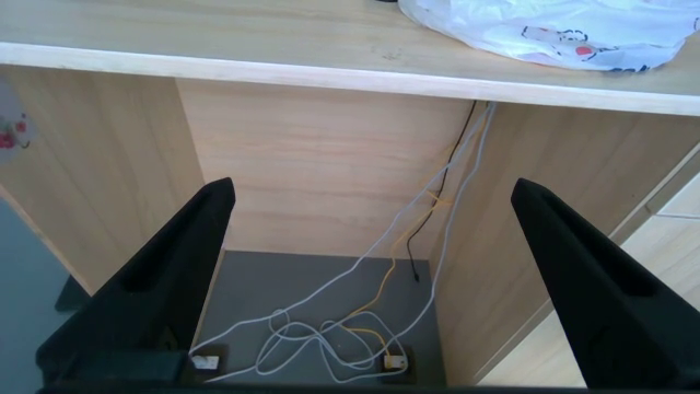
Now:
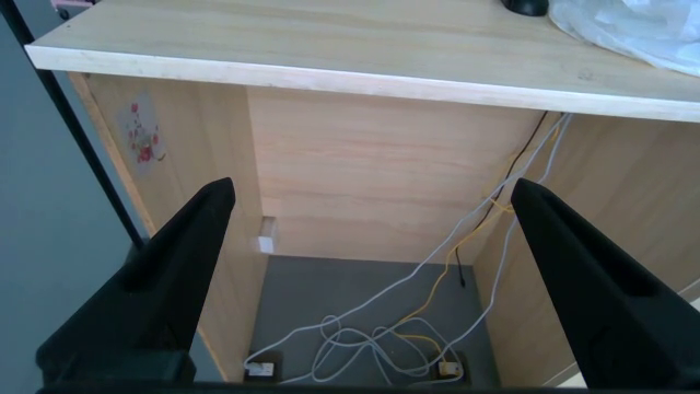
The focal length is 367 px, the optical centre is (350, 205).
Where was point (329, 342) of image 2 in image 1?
[276, 335]
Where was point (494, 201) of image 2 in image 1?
[434, 194]
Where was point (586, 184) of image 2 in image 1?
[507, 174]
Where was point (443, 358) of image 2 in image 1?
[387, 351]
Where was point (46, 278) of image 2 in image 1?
out of view
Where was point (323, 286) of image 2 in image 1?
[275, 280]
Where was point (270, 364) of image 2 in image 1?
[215, 358]
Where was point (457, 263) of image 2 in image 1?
[409, 257]
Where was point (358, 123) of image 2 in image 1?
[290, 116]
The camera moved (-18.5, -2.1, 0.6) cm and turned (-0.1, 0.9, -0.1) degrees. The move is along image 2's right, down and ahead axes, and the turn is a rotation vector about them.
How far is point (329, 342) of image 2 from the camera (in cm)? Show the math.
In image 1: (276, 335)
Lens distortion: small
Without the rotation = (276, 335) rotated by (0.1, -0.9, 0.1) degrees = (270, 335)
Shift in x = 270 - 329 = -59 px
Pixels from centre = 270 - 350 = -80 px
Depth = (focal length × move right - pixels from centre × move ahead) / shift = (367 × (-18.5) - (-80) × 0.6) / (-59) = (-6789.5 - (-48)) / (-59) = -6741.5 / (-59) = 114.3 cm
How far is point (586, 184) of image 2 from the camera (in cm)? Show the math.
In image 1: (507, 174)
Lens distortion: small
Without the rotation = (507, 174) rotated by (0.1, -0.9, 0.1) degrees = (500, 174)
Shift in x = 500 - 586 = -86 px
Pixels from centre = 500 - 350 = 150 px
Depth = (focal length × move right - pixels from centre × move ahead) / shift = (367 × (-18.5) - 150 × 0.6) / (-86) = (-6789.5 - 90) / (-86) = -6879.5 / (-86) = 80.0 cm
